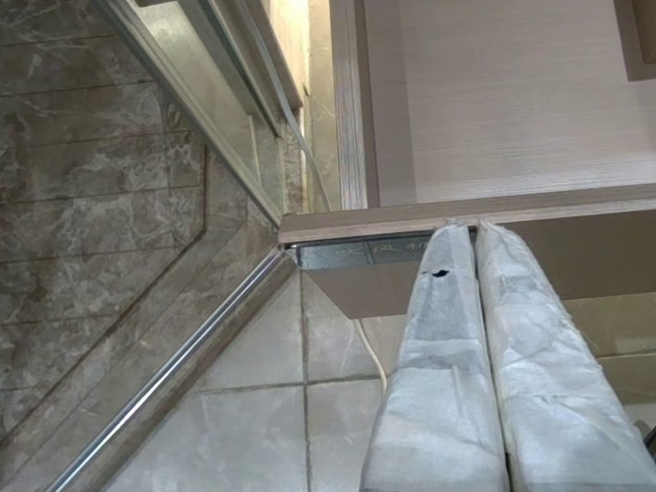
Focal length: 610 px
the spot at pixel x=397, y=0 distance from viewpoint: 22 inches.
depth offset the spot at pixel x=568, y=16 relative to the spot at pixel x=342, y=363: -8 inches.
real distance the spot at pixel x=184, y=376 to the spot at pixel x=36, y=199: 12 inches.
